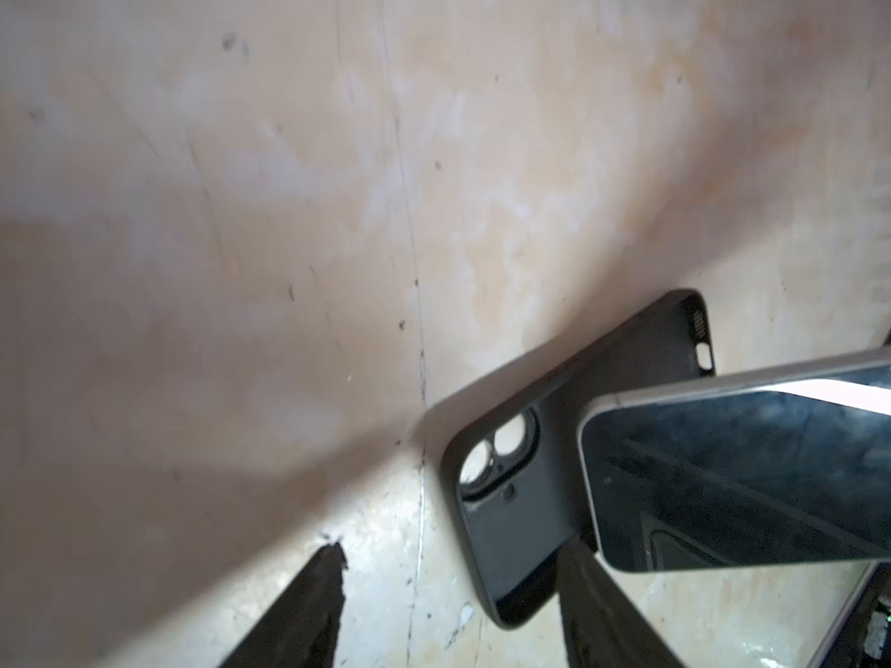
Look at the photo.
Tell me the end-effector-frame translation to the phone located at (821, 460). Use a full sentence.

You'd move 11.2 cm to the right, 0.6 cm up and 2.7 cm forward.

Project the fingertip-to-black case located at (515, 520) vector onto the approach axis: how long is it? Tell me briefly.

3.9 cm forward.

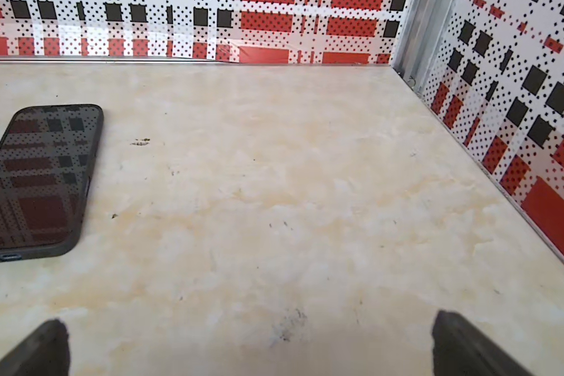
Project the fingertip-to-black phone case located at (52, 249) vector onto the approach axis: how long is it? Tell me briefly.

11.6 cm forward.

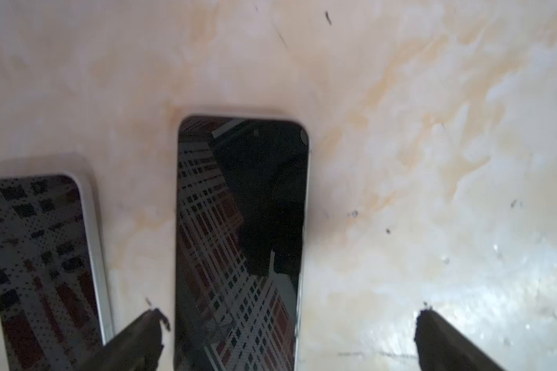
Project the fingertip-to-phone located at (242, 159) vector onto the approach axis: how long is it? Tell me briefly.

6.4 cm forward.

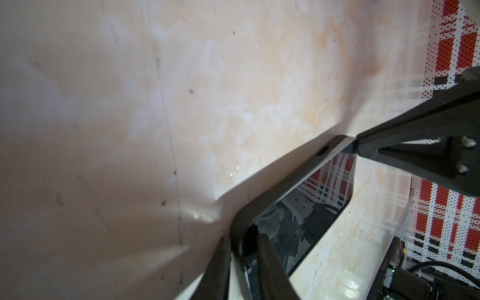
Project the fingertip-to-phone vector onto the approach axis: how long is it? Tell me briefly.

2.5 cm forward.

